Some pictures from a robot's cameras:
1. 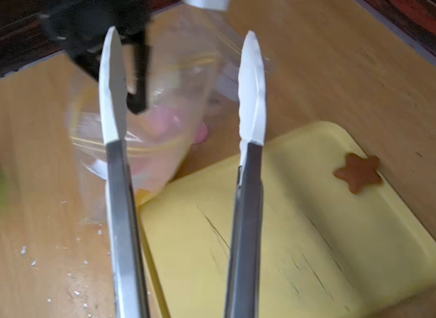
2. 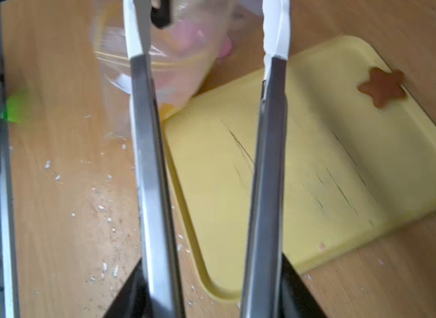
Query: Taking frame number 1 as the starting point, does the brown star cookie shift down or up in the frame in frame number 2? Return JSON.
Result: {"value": "up"}
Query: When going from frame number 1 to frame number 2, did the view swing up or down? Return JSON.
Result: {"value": "down"}
